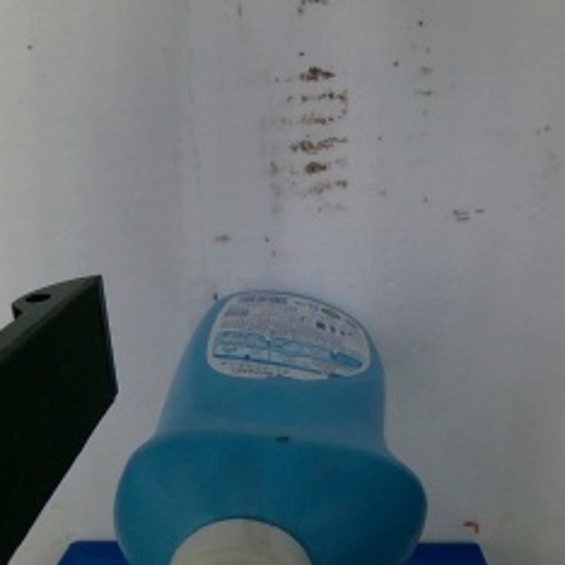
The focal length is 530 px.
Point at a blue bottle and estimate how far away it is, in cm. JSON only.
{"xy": [266, 486], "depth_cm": 11.9}
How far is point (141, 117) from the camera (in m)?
0.263
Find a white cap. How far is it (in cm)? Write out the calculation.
Pixel: (237, 544)
Opposite edges: (182, 545), (298, 545)
Size in the image = 298 - 182 = 116 px
Real size ≈ 2.4 cm
Distance = focal length * real size / size in the image = 530 * 2.4 / 116 = 11.0 cm
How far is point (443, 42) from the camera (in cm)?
25.8
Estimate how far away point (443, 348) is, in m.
0.293
